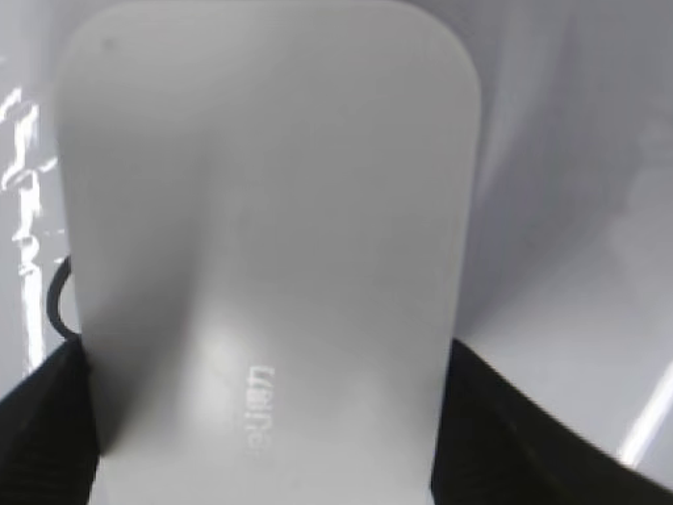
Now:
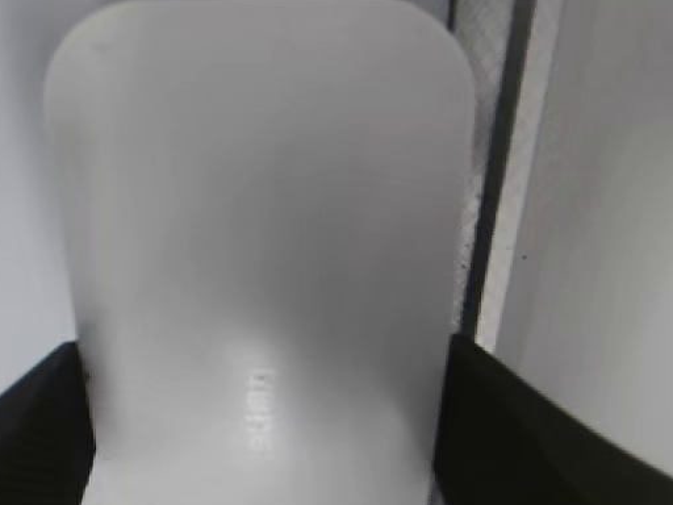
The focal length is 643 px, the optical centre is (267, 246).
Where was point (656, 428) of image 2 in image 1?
out of view
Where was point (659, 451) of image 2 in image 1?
out of view
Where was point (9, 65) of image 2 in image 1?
out of view
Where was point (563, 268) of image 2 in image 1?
out of view
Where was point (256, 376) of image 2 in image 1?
moved
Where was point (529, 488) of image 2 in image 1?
on the gripper
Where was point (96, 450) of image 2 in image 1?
moved
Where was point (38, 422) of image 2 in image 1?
on the gripper
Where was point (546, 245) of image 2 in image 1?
out of view
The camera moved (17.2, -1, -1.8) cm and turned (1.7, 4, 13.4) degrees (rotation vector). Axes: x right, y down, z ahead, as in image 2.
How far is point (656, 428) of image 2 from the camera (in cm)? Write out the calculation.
In image 1: out of view, so can't triangulate
Depth by eye: about 16.4 cm
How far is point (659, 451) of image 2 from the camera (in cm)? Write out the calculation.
In image 1: out of view, so can't triangulate
Depth by eye: about 16.8 cm
